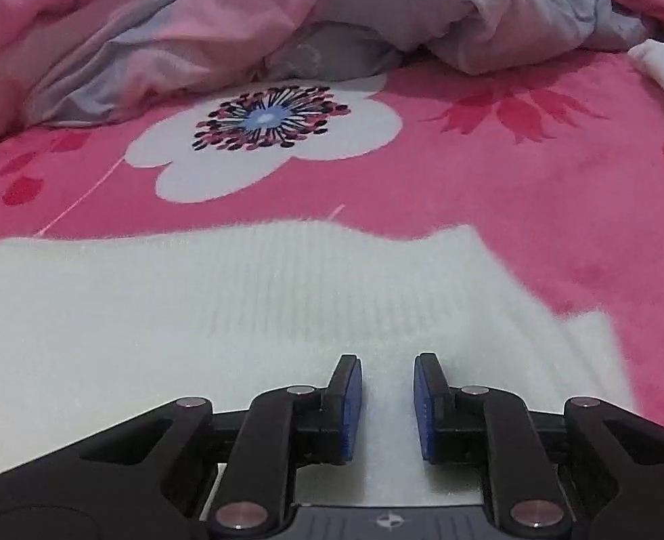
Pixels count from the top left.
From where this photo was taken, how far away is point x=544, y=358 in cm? 13.1 centimeters.
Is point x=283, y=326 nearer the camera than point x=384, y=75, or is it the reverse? Looks like point x=283, y=326.
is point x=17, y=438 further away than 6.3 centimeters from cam Yes
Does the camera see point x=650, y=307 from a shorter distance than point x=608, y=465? No
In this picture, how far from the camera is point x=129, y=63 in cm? Maybe 46.3 centimeters.
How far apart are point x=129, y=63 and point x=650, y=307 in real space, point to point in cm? Just about 49.9 centimeters.
